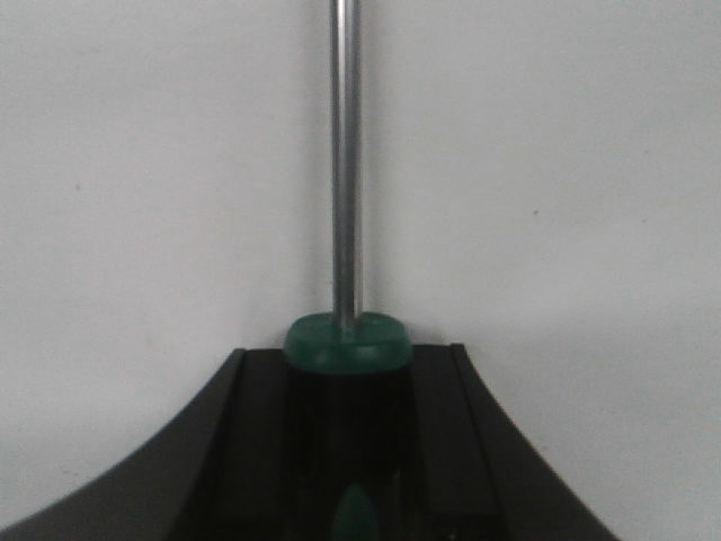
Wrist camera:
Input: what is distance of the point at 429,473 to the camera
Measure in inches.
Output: Approximately 2.9 in.
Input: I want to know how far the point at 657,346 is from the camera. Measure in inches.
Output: Approximately 4.8 in.
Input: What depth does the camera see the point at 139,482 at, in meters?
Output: Approximately 0.069 m.
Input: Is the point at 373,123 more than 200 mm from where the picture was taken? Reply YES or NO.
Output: NO.
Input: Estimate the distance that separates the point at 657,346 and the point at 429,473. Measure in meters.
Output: Approximately 0.073 m.
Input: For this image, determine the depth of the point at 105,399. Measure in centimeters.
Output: Approximately 12.2 cm.
